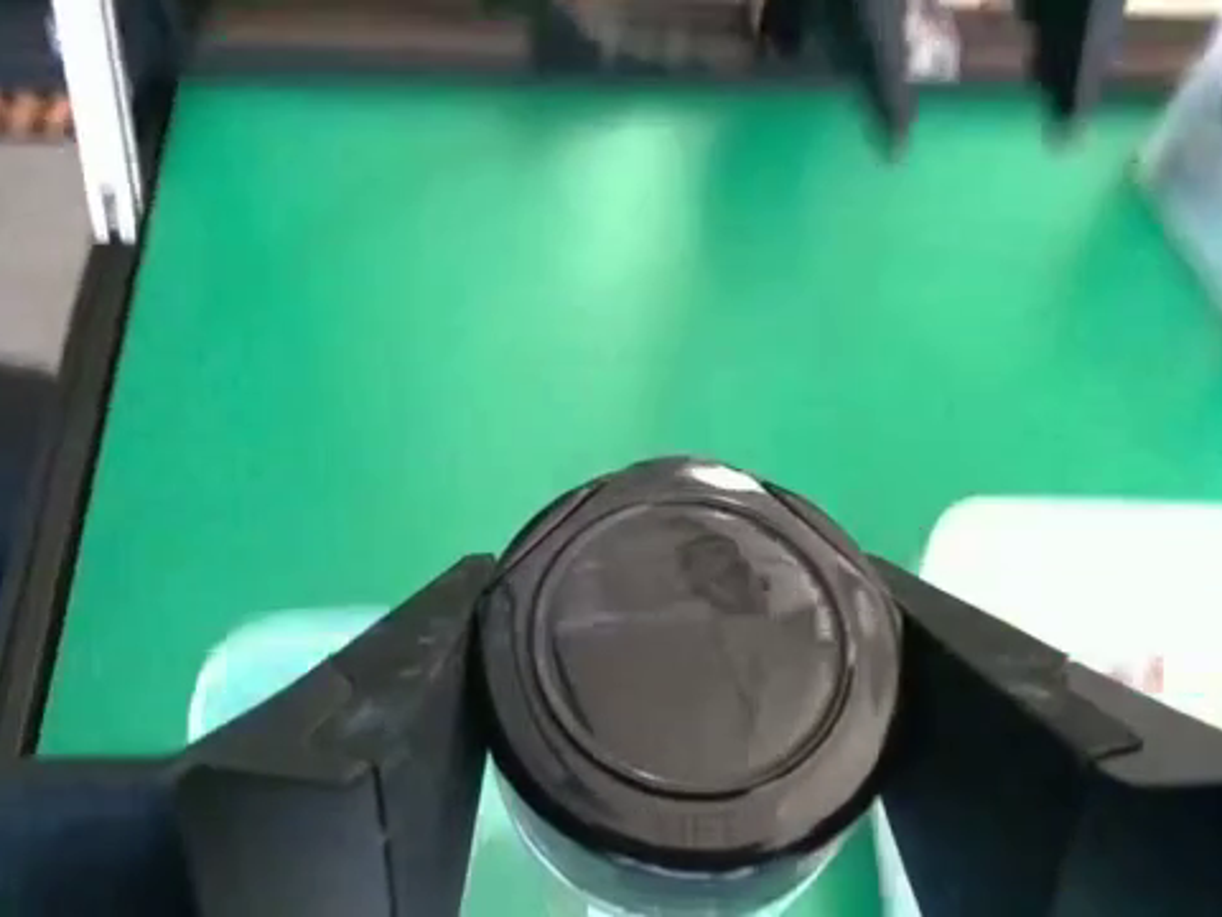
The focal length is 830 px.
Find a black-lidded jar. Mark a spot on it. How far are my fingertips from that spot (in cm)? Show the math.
Where the fingertips would meet: pixel (668, 594), depth ≈ 10.9 cm
Black-lidded jar: pixel (691, 635), depth ≈ 8.6 cm
Forward = object depth - fingertip depth = 8.6 - 10.9 = -2.3 cm
Right of the fingertips ≈ 0.0 cm
Down from the fingertips ≈ 0.0 cm
Straight-line distance = sqrt(forward^2 + right^2 + down^2) = sqrt((-2.3)^2 + 0.0^2 + 0.0^2) = 2.3 cm
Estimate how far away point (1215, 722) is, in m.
0.253
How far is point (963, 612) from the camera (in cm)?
8.4
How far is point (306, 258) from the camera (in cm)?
39.1
